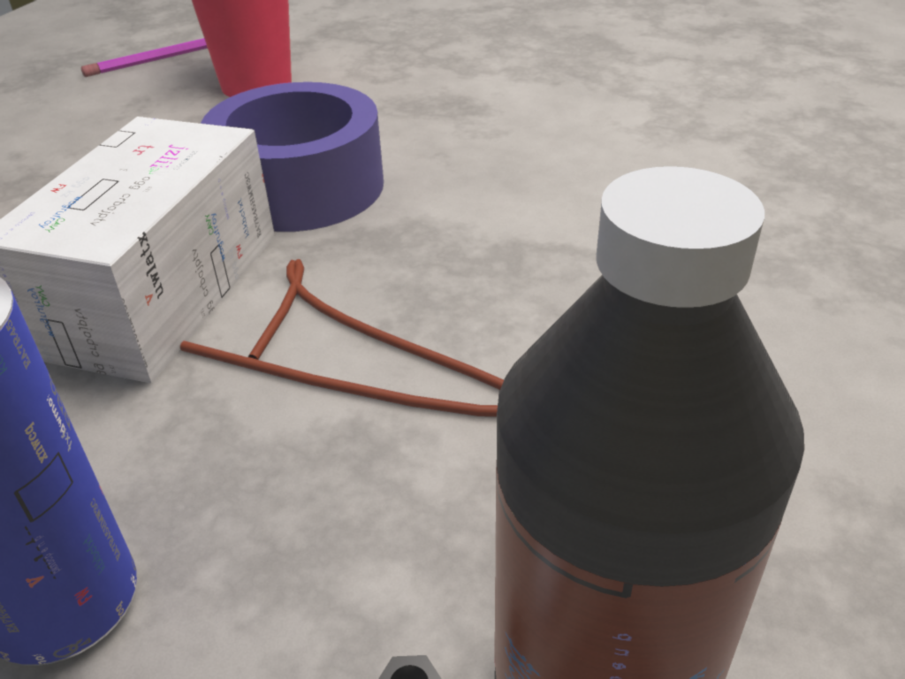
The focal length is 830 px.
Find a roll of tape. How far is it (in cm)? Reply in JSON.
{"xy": [315, 168], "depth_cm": 47.0}
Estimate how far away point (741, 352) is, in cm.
16.5
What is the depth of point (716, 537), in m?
0.168
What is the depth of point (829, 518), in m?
0.322
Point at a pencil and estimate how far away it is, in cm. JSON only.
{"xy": [143, 57], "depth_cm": 70.0}
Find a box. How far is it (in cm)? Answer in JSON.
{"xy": [136, 245], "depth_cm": 36.3}
